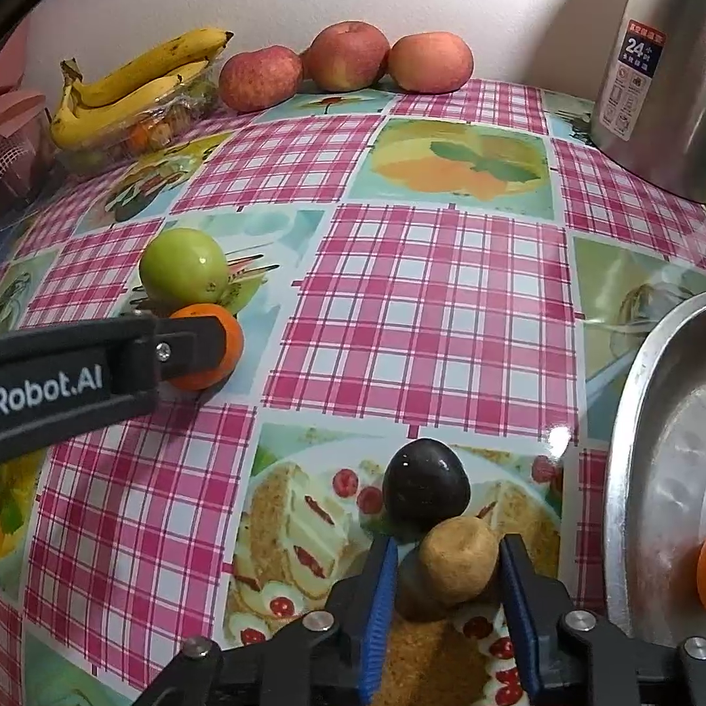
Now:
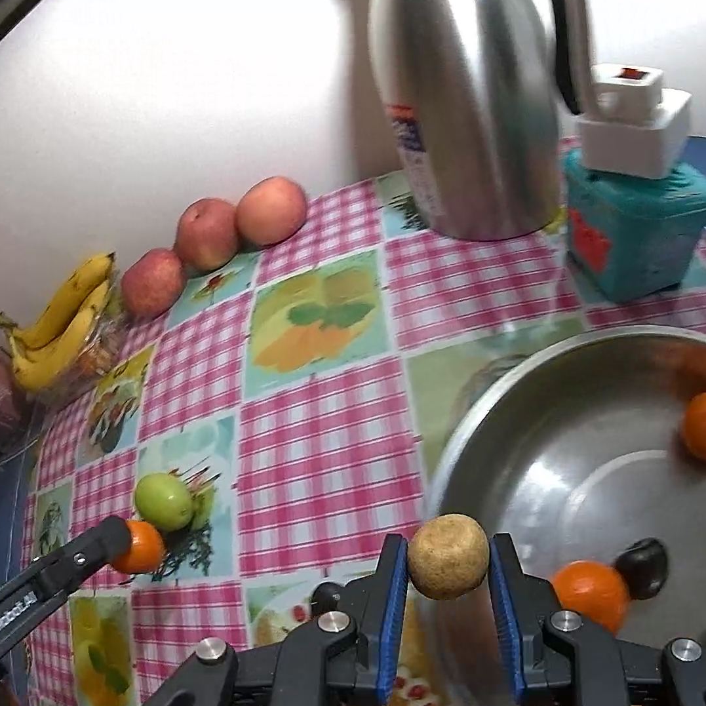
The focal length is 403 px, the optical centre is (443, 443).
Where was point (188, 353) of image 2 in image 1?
[279, 143]
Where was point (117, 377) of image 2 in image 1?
[168, 155]
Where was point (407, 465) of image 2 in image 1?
[562, 337]
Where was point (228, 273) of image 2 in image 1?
[351, 98]
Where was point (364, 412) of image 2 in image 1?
[513, 263]
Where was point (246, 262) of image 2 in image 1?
[378, 96]
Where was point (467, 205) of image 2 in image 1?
[659, 144]
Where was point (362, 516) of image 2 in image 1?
[487, 374]
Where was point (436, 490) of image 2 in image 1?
[642, 364]
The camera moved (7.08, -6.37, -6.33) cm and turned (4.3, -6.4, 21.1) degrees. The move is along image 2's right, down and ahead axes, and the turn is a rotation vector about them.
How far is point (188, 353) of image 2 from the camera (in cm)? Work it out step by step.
Same point in image 1: (279, 143)
Lens distortion: too large to triangulate
Estimated depth ≈ 30.1 cm
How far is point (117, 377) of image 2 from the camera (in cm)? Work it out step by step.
Same point in image 1: (168, 155)
Lens distortion: too large to triangulate
Estimated depth ≈ 32.7 cm
